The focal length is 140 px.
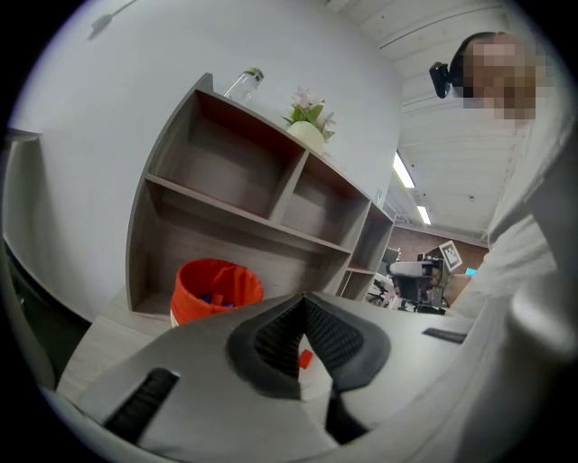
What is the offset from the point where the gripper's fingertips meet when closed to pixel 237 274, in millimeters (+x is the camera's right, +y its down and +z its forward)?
(-164, 66, 213)

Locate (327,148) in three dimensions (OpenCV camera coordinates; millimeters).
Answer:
(118, -321, 497)

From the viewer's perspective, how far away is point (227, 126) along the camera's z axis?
0.302 metres

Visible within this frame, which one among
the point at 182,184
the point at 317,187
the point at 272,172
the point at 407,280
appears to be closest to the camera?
the point at 407,280

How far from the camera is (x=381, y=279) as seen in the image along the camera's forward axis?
2198 millimetres

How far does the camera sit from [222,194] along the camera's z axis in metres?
0.360

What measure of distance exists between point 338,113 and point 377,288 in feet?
11.446

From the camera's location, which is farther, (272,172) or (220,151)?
(272,172)

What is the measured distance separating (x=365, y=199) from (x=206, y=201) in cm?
50.7

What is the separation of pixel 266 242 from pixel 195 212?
24.1cm

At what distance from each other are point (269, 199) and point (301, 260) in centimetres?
26.9

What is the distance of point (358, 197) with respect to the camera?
49.8 centimetres

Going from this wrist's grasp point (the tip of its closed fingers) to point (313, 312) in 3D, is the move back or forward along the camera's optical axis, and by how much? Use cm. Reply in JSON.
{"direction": "back", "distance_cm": 2.0}

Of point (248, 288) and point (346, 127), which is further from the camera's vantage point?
point (346, 127)

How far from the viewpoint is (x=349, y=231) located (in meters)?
0.519

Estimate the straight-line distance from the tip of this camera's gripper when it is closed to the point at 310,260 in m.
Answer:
0.457

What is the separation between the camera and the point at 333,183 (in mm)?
465

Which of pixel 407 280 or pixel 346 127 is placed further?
pixel 346 127

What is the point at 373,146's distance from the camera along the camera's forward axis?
62.6 centimetres

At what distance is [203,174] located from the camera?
0.321m

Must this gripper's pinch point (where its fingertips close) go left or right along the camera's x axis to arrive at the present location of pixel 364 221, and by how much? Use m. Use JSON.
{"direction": "right", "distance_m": 0.240}

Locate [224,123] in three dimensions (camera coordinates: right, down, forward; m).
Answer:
(-0.201, -0.287, 0.291)

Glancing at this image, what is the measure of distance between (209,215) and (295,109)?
39.0 centimetres

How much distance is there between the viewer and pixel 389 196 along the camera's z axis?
133.39 inches

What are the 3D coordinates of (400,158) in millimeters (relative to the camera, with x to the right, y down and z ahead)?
(1475, -1003, 1562)

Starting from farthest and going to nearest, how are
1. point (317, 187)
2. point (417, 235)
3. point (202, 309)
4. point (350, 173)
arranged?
point (417, 235)
point (350, 173)
point (317, 187)
point (202, 309)

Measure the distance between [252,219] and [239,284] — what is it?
0.584ft
